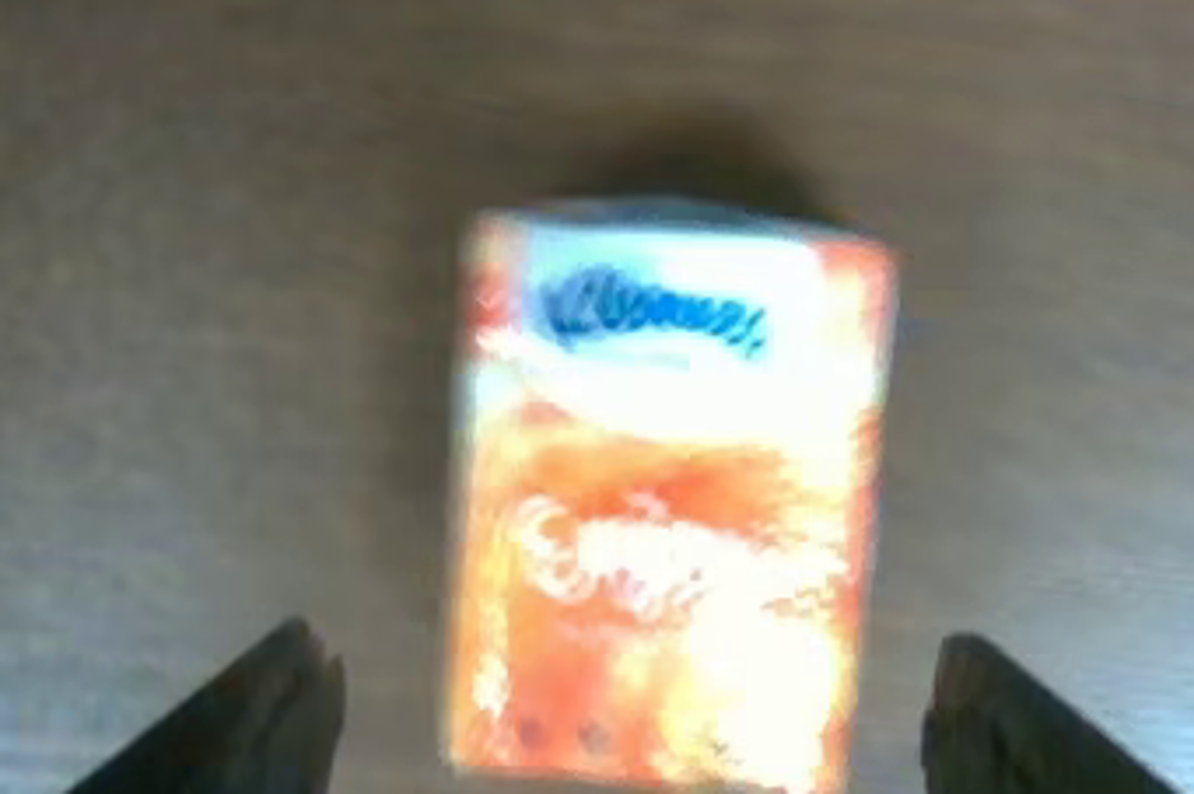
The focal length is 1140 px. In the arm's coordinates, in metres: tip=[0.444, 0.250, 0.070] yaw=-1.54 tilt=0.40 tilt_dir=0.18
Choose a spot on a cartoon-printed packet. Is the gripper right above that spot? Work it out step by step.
Cartoon-printed packet: at (677, 327)
Where the gripper would land: (647, 547)
Offset right in the image ≈ 0.003 m
Offset up in the image ≈ 0.028 m
Image right, in the arm's axes = (cos(yaw), sin(yaw)) = (cos(-1.54), sin(-1.54)) = (0.031, -1.000)
Image up, in the arm's axes = (-sin(yaw), cos(yaw)) = (1.000, 0.031)
Move = offset right × image right + offset up × image up = 0.003 × (0.031, -1.000) + 0.028 × (1.000, 0.031) = (0.028, -0.002) m
Target = tip + move = (0.444, 0.250) + (0.028, -0.002) = (0.472, 0.248) m
Length of the move = √(0.028² + (-0.002)²) = 0.028 m
Lined up (within 0.02 m)? 0.028 ≥ 0.02, so no
